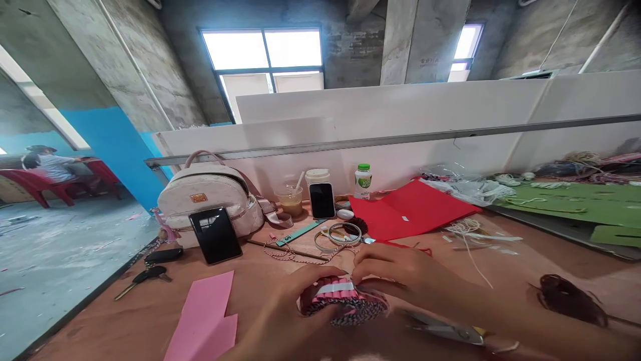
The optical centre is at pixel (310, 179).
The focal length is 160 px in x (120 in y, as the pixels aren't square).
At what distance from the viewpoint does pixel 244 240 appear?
449 mm

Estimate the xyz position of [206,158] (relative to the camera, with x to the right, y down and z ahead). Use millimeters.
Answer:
(-335, -89, 509)

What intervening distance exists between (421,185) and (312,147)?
447 millimetres

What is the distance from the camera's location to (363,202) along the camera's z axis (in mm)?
572

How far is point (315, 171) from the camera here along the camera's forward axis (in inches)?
20.13

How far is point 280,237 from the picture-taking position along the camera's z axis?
1.470ft

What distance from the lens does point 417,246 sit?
0.380 meters

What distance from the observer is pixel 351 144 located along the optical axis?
53.3cm

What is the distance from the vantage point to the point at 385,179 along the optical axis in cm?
70.7

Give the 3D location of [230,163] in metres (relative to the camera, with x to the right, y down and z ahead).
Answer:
(-0.296, -0.082, 0.589)

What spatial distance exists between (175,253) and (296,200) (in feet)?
1.220

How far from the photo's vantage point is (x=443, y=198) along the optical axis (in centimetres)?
52.1

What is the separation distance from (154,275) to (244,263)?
0.198 m

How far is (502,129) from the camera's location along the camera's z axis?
60.6cm

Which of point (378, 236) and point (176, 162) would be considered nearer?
point (378, 236)

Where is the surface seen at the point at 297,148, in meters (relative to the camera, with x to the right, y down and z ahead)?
(-0.042, -0.139, 0.529)

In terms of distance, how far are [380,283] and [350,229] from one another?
24.3cm

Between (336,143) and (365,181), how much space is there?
0.656 ft

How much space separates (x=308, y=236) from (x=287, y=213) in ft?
0.422
